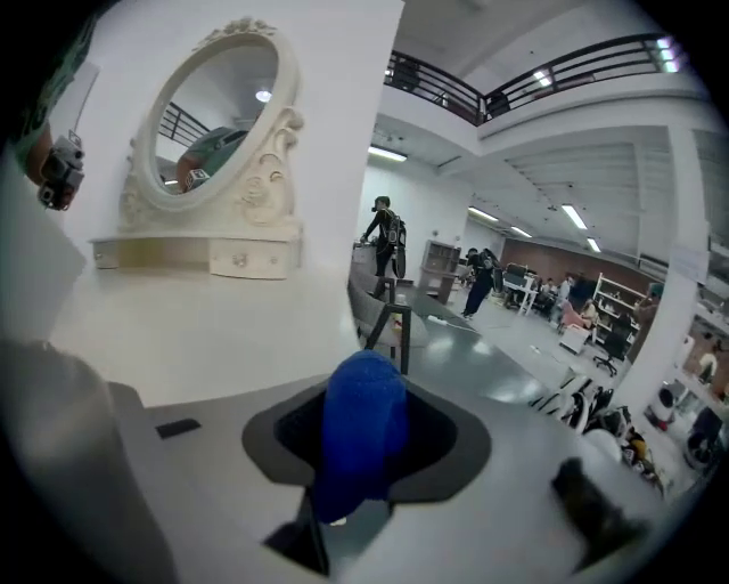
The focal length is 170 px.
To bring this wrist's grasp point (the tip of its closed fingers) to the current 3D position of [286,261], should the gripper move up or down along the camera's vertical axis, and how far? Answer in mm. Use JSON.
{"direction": "up", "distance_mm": 110}

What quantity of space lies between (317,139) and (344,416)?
1.866 feet

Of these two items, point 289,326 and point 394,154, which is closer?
point 289,326

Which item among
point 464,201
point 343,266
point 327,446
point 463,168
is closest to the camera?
point 327,446

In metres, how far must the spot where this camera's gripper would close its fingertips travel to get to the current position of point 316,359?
0.064

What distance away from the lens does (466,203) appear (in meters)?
3.259

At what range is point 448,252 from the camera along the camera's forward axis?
11.282 feet

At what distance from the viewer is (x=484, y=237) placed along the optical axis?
13.051 feet

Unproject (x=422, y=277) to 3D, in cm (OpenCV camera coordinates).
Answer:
(116.8, -26.0, 350.8)

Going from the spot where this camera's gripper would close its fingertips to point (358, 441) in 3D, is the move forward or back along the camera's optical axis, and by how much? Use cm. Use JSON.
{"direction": "back", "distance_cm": 4.6}

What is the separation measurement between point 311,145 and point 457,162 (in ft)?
10.868

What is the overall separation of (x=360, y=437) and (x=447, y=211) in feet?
13.094

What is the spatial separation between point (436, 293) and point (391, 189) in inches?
91.73

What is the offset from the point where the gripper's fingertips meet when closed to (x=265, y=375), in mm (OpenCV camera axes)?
(-76, 18, 16)

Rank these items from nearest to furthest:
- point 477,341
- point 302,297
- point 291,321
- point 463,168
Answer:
point 291,321 → point 302,297 → point 477,341 → point 463,168

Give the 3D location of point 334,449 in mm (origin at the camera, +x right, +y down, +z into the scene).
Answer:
(-14, 70, 59)

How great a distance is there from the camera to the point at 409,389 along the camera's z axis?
0.080 metres

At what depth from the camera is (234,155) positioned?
0.310 metres

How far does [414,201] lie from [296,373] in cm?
359.2

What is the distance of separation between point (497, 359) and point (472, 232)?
11.224 ft

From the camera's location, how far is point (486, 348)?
1801 mm

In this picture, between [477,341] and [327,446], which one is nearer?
[327,446]

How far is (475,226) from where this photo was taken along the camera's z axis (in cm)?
385.5

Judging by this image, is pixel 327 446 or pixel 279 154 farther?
pixel 279 154

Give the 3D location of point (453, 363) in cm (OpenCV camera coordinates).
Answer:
(81.7, 68.2, 143.8)

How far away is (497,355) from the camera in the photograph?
1711 mm

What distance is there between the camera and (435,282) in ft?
11.621
